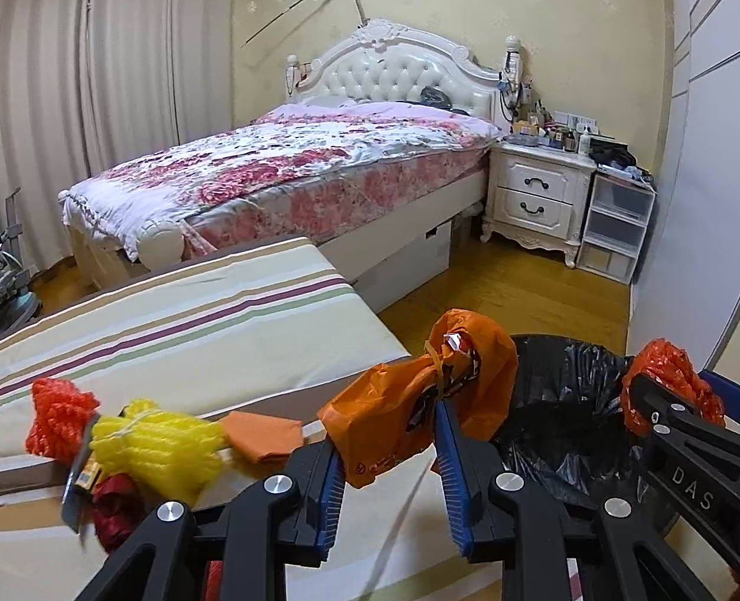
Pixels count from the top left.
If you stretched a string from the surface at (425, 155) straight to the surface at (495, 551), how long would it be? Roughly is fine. Roughly 131 centimeters
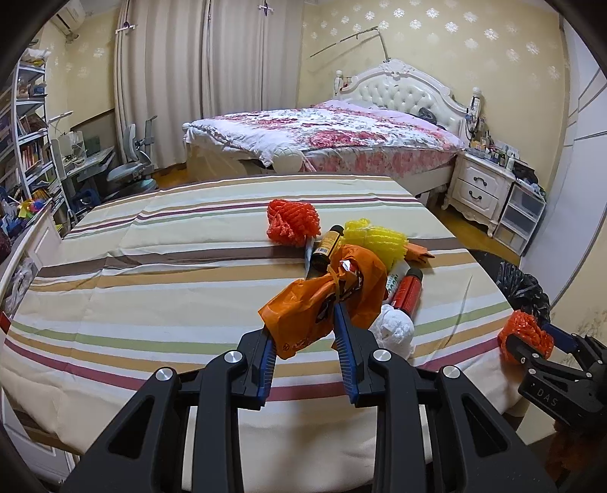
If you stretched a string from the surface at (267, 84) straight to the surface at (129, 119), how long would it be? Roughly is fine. Roughly 183 centimeters
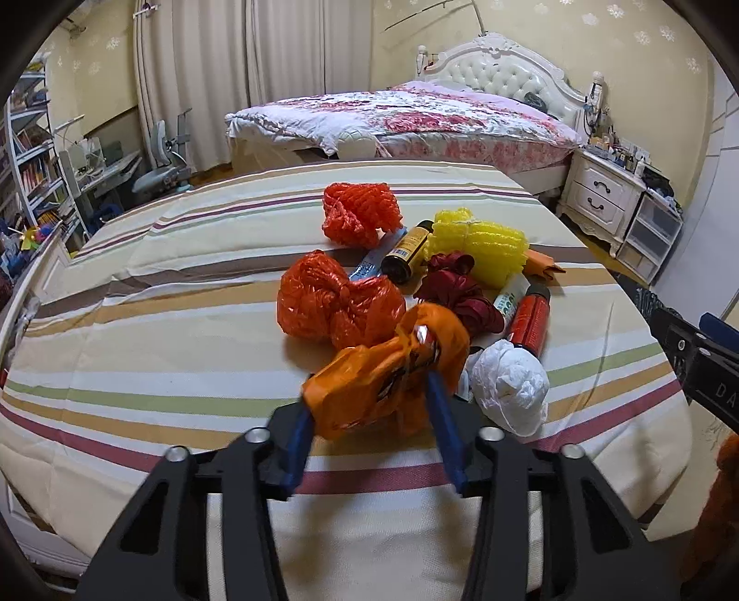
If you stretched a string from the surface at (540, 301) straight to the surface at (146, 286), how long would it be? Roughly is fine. Roughly 34 centimeters
